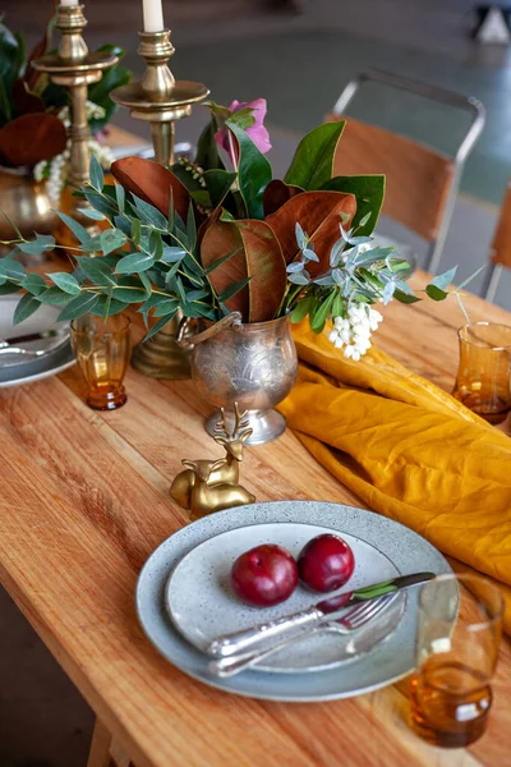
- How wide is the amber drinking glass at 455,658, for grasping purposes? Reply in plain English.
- Around 0.06 m across.
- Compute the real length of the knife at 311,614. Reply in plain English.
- It's 0.19 m long.
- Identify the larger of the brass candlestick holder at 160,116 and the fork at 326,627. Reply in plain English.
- It's the brass candlestick holder.
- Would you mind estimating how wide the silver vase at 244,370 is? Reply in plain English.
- Approximately 0.13 m.
